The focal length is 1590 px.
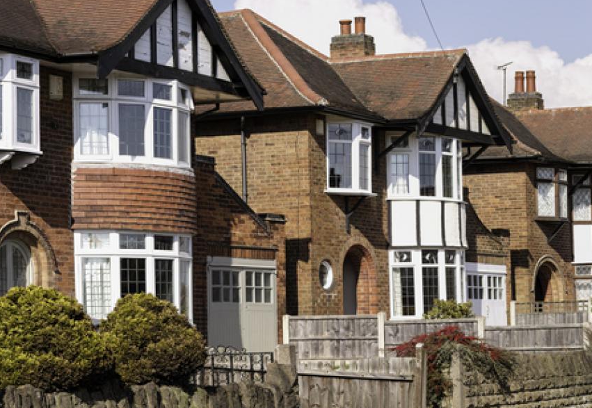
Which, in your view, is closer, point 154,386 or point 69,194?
point 154,386

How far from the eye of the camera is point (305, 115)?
38348 millimetres

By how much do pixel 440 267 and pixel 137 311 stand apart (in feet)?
80.7

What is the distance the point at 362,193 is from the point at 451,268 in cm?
507

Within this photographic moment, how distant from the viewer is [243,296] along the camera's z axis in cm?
3508

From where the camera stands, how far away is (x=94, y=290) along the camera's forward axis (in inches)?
1169

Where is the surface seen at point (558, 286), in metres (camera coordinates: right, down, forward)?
(8.69, 2.72, 53.44)

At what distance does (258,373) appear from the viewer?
73.6ft

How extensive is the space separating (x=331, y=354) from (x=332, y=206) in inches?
380

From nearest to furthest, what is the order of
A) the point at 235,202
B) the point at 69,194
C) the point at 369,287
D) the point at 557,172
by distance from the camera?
the point at 69,194 → the point at 235,202 → the point at 369,287 → the point at 557,172

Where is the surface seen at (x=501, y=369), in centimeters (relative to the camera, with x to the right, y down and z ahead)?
(346, 278, 2722)

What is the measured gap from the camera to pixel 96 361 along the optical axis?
60.6 feet

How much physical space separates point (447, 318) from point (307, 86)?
27.8 feet

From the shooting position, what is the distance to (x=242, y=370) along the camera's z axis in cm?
2201

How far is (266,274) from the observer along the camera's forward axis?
118ft

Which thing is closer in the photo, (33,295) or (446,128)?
(33,295)

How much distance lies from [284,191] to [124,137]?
8.90 meters

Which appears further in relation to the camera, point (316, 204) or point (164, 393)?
point (316, 204)

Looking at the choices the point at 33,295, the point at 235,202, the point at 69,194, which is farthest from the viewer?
the point at 235,202

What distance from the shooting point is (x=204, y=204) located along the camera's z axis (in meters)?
34.0

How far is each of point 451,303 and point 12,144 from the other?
17.8 m

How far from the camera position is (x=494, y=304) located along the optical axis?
48205mm

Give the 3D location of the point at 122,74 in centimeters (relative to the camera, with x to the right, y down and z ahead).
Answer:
(-328, -245, 2982)
